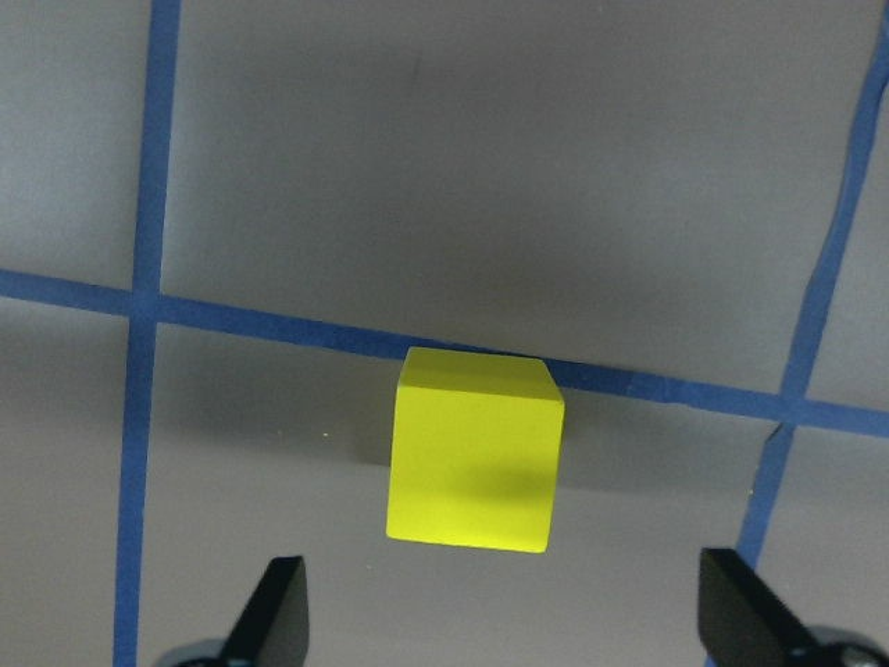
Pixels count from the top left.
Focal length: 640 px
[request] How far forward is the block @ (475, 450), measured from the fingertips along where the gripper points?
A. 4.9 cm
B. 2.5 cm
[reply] B
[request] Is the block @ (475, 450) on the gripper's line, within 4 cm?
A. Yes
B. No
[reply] A
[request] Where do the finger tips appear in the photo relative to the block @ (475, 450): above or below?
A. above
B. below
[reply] B
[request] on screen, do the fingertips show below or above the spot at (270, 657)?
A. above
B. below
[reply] A
